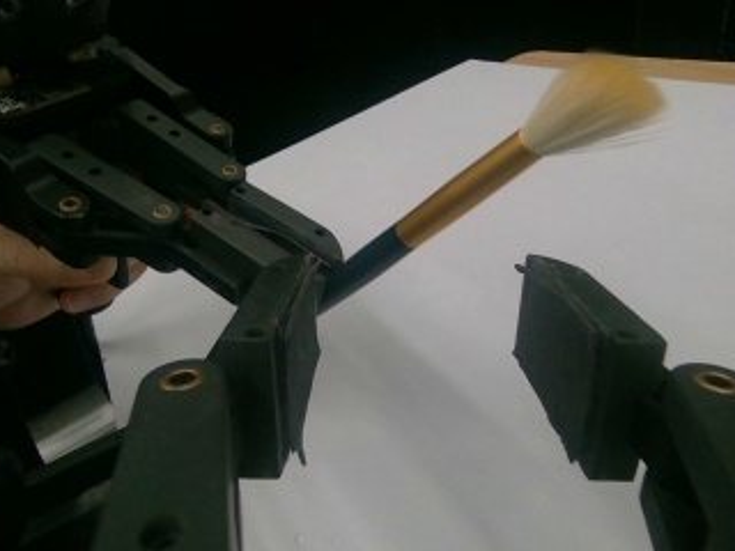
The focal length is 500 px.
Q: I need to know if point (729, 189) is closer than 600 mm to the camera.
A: Yep
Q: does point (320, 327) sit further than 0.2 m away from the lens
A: Yep
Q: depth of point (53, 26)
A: Approx. 14.8 cm
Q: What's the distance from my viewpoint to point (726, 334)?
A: Approx. 20.9 cm
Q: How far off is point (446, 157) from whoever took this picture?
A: Approx. 42.0 cm
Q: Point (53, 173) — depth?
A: Approx. 13.5 cm
